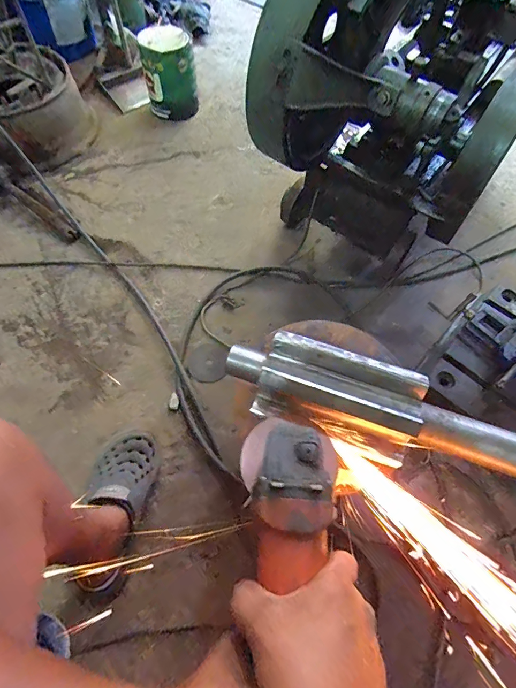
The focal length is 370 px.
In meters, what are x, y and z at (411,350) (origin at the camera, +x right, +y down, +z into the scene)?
(0.399, 0.017, 0.974)

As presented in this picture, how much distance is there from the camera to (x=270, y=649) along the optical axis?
234mm

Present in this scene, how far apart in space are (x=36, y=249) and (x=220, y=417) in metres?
0.704

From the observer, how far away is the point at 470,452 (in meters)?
0.400

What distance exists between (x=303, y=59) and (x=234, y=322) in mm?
555

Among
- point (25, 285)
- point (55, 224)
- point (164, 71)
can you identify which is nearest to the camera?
point (25, 285)

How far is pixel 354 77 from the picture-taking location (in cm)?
61.1

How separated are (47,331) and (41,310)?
2.53 inches

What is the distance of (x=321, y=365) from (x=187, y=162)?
3.510ft

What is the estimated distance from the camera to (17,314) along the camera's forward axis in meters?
0.913

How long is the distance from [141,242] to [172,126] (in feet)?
1.834

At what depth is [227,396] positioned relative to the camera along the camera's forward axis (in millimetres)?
823

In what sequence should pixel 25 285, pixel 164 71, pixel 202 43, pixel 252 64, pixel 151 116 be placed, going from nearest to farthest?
pixel 252 64 → pixel 25 285 → pixel 164 71 → pixel 151 116 → pixel 202 43

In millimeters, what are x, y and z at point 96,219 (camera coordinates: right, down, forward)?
(-462, -358, 1072)

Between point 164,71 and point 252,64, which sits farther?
point 164,71

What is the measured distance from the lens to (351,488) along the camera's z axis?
1.455 ft

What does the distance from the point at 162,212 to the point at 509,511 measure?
109.9cm

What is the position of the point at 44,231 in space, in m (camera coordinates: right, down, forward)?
(-0.617, -0.325, 1.080)

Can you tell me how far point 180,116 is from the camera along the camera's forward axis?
1308mm

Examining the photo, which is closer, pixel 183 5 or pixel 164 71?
pixel 164 71

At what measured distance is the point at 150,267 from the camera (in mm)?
1005

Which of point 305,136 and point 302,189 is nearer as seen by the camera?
point 305,136

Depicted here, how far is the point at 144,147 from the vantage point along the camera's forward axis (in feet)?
4.017
